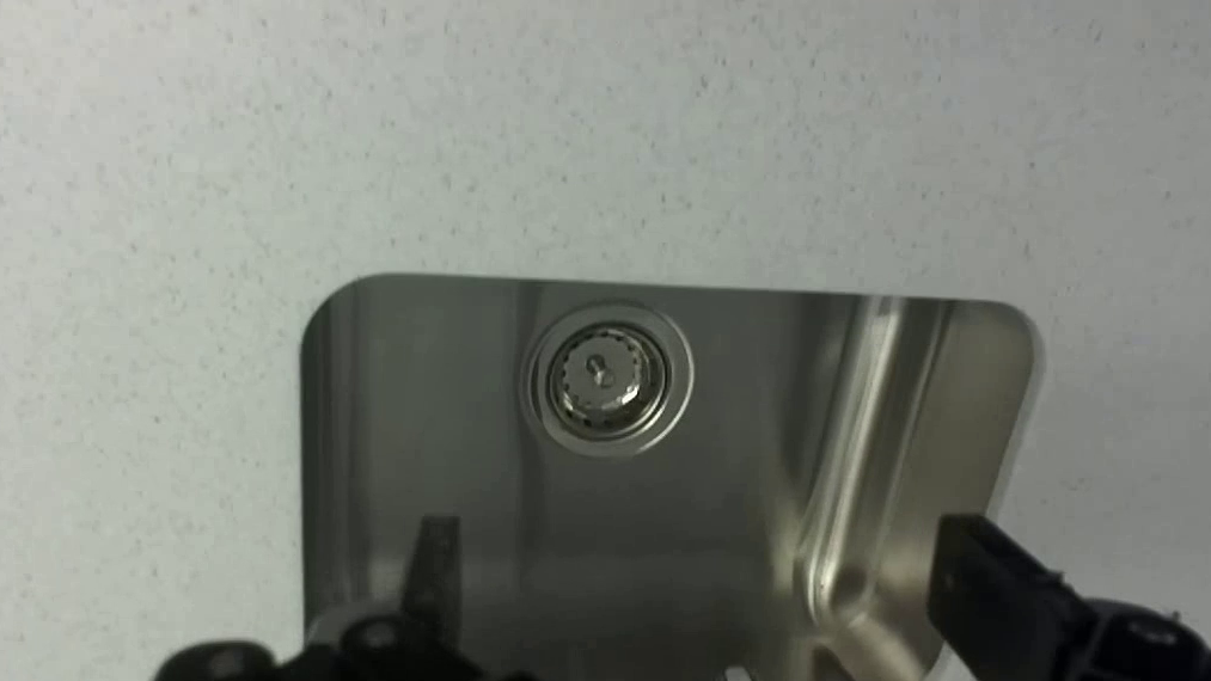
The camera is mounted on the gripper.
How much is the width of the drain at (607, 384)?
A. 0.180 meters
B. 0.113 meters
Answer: B.
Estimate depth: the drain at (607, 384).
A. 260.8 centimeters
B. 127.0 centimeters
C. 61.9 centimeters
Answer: C.
